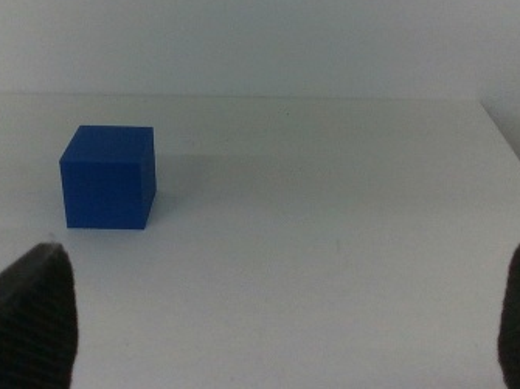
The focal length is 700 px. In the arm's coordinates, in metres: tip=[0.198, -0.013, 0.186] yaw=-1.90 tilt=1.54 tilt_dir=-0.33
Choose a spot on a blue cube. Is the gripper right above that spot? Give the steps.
Blue cube: at (109, 158)
Where the gripper would land: below the image
Gap right in the image ~ -0.094 m
Gap up in the image ~ 0.296 m
Image right, in the arm's axes = (cos(yaw), sin(yaw)) = (cos(-1.90), sin(-1.90)) = (-0.323, -0.946)
Image up, in the arm's axes = (-sin(yaw), cos(yaw)) = (0.946, -0.323)
Move = gap right * image right + gap up * image up = -0.094 * (-0.323, -0.946) + 0.296 * (0.946, -0.323) = (0.310, -0.007) m
Goal = tip + move = (0.198, -0.013) + (0.310, -0.007) = (0.508, -0.020) m
Length of the move = sqrt(0.310**2 + (-0.007)**2) = 0.310 m
Lined up (within 0.02 m)? 0.310 >= 0.02, so no
